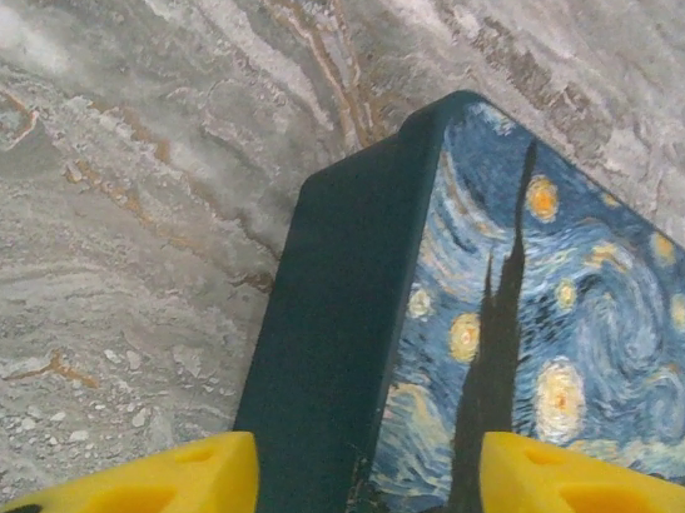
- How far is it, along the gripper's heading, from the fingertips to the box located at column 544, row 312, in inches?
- Along the gripper's pointing direction, the box located at column 544, row 312 lies ahead of the fingertips by 1.8 inches.
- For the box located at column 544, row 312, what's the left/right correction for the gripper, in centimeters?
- I need to move sideways to line up with the box located at column 544, row 312, and the move is 4.9 centimeters right.
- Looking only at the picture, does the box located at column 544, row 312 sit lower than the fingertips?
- No.
